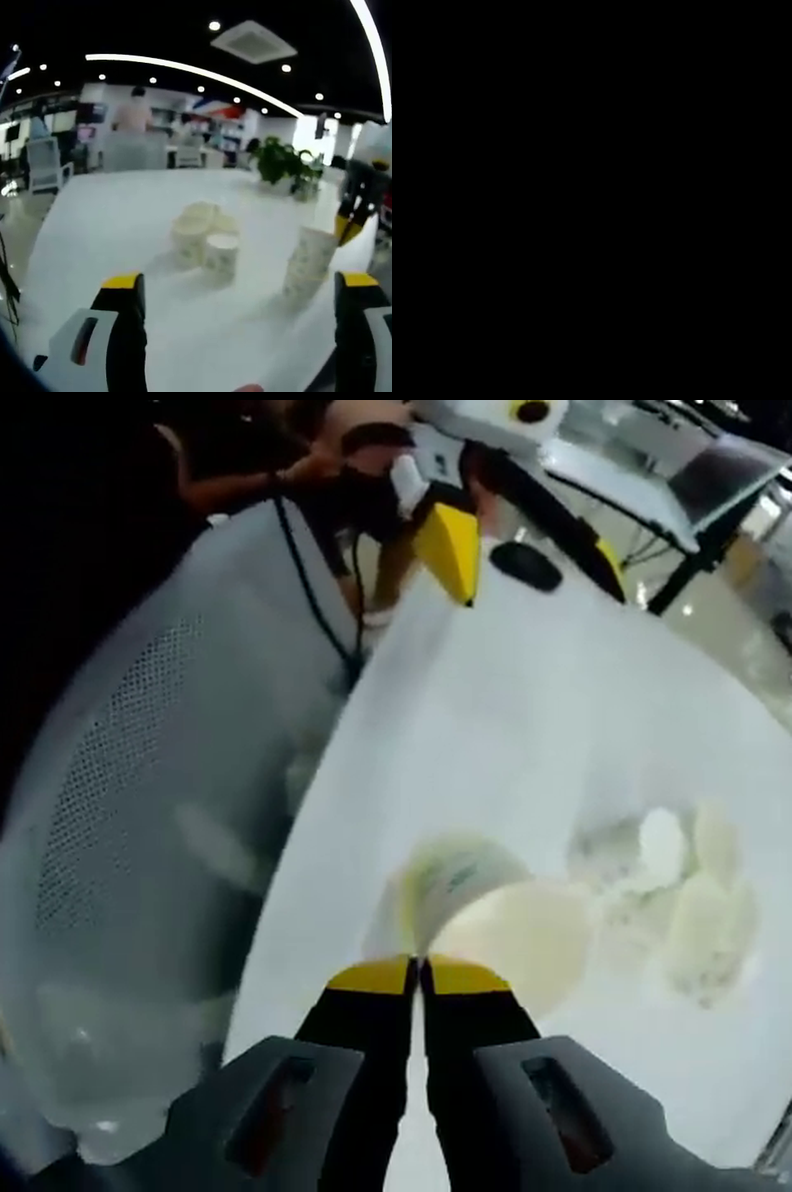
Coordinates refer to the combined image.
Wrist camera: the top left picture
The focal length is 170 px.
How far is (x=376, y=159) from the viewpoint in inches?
4.42

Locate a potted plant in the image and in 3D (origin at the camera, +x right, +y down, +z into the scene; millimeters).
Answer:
[282,163], at (424, -165, 775)

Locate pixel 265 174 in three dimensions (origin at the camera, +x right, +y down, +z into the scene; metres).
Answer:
(0.366, -0.117, 0.864)

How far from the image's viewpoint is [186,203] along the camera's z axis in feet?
2.075

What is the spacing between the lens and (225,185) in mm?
947

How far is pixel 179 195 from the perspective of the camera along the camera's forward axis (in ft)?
2.347

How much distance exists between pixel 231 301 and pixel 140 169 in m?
1.011

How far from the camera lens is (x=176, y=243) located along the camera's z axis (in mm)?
309

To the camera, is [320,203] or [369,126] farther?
[320,203]

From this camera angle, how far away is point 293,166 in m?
0.770

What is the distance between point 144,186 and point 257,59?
2742mm

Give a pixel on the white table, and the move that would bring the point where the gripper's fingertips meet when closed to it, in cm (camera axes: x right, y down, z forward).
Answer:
(103,220), offset (-30.1, 1.4, 33.5)

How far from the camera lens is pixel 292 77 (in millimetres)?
2849

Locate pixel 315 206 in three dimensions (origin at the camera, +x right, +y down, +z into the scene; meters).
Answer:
(0.588, 0.053, 0.716)

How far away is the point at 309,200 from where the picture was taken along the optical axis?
78.1 centimetres

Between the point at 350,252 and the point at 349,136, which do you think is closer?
the point at 350,252

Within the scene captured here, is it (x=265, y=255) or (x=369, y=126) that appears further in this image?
(x=265, y=255)

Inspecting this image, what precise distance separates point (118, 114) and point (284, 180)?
2305mm

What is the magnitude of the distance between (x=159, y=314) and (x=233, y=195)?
63.9 cm
